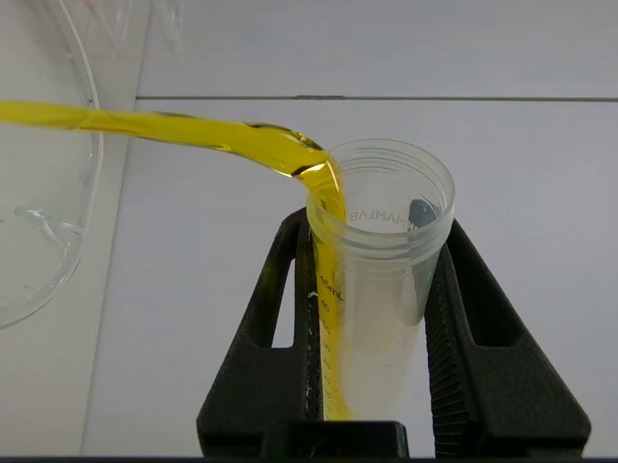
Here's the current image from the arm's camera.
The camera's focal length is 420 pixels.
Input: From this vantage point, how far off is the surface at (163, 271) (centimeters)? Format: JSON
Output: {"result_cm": 34.5}
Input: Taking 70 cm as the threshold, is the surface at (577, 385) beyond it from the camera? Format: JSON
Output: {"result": false}
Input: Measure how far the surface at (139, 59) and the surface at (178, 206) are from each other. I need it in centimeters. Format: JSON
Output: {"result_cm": 15.6}
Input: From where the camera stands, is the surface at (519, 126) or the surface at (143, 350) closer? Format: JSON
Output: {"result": "surface at (143, 350)"}
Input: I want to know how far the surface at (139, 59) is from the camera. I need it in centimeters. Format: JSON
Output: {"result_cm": 40.7}
